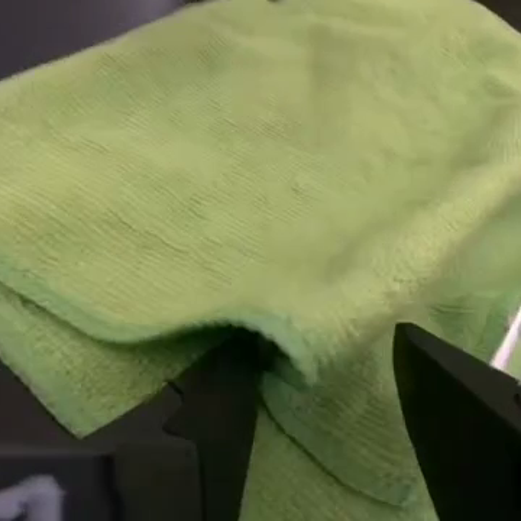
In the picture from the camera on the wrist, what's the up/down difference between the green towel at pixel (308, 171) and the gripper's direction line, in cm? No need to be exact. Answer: up by 3
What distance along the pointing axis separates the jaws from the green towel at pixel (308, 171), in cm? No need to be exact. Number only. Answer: 7
